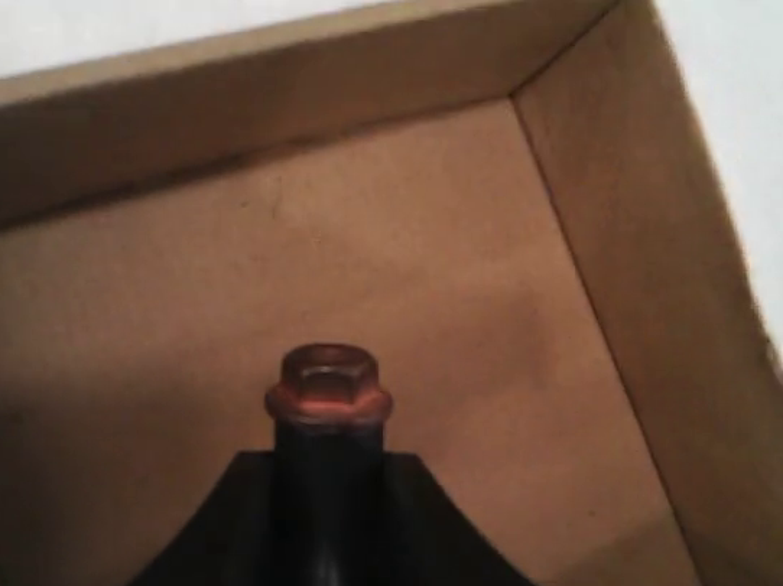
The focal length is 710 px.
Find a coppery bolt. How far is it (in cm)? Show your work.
Position in the image: (328, 386)
Opposite edges: (276, 384), (379, 384)
Size in the image = 379 - 276 = 103 px
True size ≈ 1.6 cm
Depth = focal length × true size / size in the image = 710 × 1.6 / 103 = 11.0 cm
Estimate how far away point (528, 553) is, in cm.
16.8
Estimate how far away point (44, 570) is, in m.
0.14
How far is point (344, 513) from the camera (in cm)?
10.5
